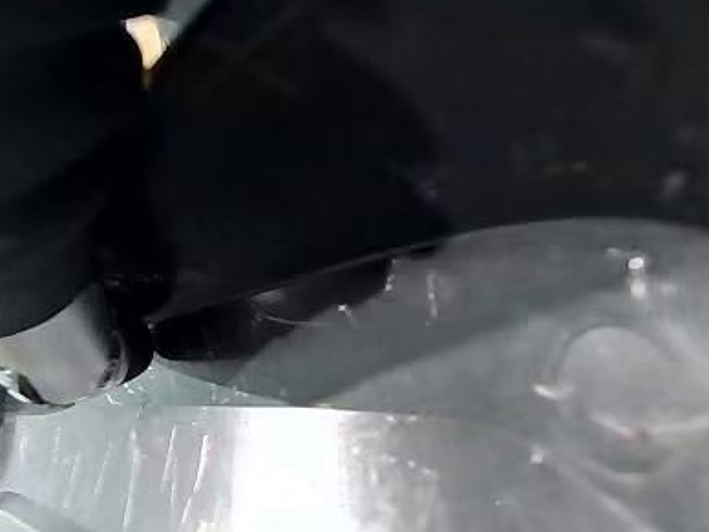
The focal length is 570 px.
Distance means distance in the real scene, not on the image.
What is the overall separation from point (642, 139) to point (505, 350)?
4.7 centimetres

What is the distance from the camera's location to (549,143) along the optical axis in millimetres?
120

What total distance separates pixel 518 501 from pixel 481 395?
21 millimetres

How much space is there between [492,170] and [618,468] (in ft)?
0.191

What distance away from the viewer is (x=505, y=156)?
121mm

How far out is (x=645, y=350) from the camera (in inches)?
4.37

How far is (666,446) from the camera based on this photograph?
10.4cm

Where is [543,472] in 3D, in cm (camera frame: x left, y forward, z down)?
(-3.5, 11.4, 3.9)

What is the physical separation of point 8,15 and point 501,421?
4.32 inches

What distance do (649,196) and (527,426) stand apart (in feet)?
0.160

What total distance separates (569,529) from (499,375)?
0.030m

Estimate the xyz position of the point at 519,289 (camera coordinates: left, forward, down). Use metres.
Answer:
(-0.034, 0.128, 0.005)

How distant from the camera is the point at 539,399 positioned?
11.9cm

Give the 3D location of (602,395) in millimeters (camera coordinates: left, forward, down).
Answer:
(-44, 113, 24)

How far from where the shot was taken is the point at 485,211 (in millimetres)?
120

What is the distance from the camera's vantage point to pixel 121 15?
0.075 meters

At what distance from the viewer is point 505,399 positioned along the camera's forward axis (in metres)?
0.124

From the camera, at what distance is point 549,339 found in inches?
4.82
